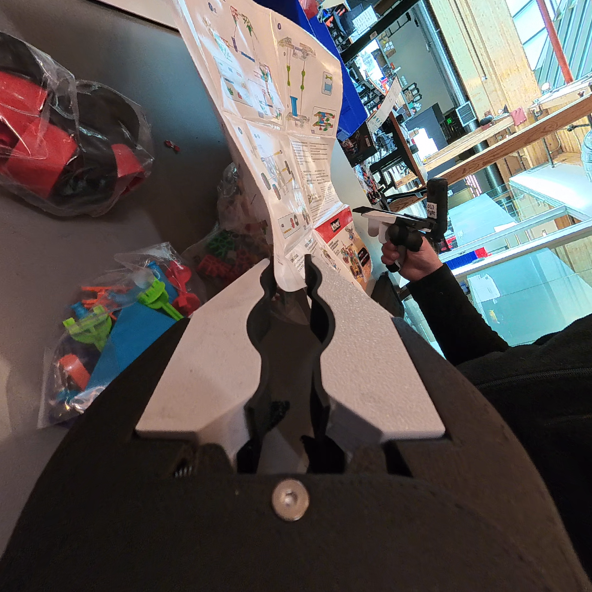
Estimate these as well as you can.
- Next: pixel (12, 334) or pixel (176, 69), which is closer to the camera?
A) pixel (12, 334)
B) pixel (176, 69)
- A) pixel (12, 334)
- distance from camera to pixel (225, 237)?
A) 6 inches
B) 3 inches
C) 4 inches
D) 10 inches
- D) 10 inches
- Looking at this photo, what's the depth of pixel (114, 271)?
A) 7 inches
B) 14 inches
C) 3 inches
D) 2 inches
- A) 7 inches
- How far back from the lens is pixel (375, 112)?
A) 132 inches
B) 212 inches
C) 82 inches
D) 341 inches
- C) 82 inches
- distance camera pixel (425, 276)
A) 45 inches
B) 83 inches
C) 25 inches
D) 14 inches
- C) 25 inches
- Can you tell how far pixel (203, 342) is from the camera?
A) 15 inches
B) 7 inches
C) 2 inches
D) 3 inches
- D) 3 inches
